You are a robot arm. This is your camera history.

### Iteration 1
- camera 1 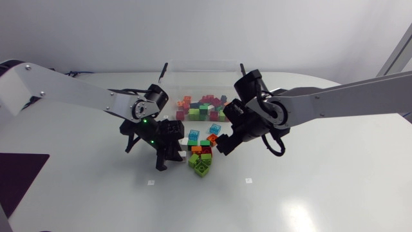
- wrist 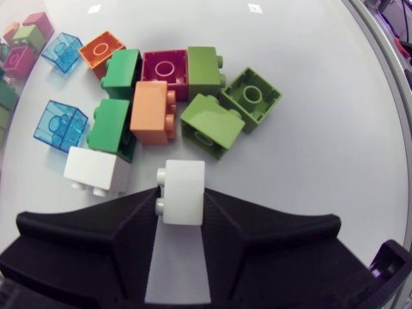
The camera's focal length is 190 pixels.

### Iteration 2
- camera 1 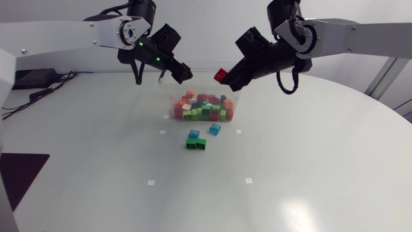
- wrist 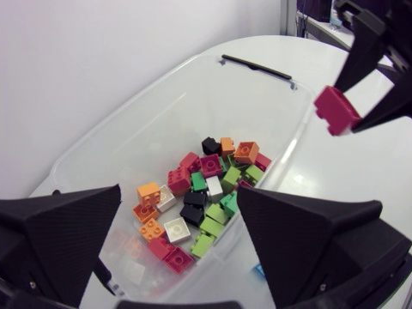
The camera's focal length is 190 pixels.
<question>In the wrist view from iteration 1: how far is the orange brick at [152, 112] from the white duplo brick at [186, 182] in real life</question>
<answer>4.3 cm</answer>
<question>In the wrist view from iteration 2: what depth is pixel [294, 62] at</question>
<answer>56.2 cm</answer>
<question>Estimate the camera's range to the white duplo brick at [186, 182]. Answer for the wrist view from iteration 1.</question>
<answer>9.3 cm</answer>
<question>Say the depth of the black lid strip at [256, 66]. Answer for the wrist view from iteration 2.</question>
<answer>23.0 cm</answer>
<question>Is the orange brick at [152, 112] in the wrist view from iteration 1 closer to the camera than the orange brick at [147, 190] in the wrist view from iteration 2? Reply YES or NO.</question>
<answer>YES</answer>
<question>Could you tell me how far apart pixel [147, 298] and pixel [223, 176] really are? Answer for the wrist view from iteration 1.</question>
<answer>10.3 cm</answer>
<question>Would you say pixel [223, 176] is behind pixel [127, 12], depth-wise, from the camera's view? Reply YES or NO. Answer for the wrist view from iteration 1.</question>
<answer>NO</answer>
